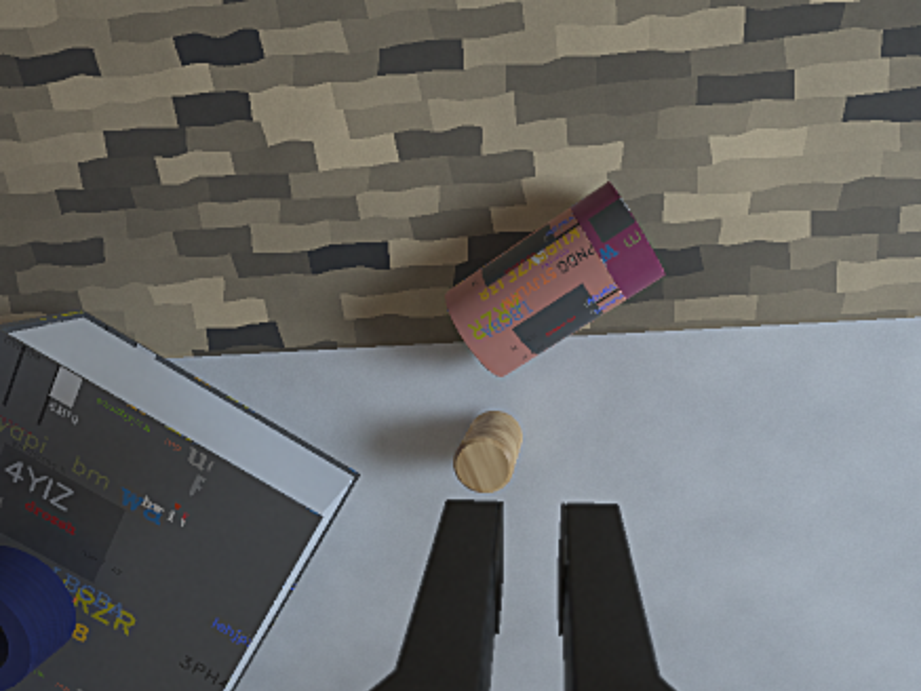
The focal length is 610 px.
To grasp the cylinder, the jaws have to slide left.
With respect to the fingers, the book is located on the left.
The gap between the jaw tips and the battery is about 9 cm.
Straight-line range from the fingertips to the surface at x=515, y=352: 9 cm.
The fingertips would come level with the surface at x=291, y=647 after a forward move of 9 cm.
